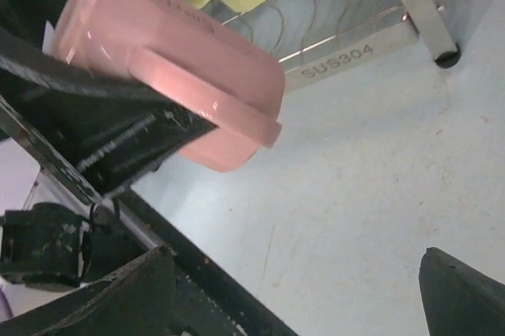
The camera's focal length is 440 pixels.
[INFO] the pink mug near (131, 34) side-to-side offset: 76 mm to the left.
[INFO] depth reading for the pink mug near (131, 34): 201 mm.
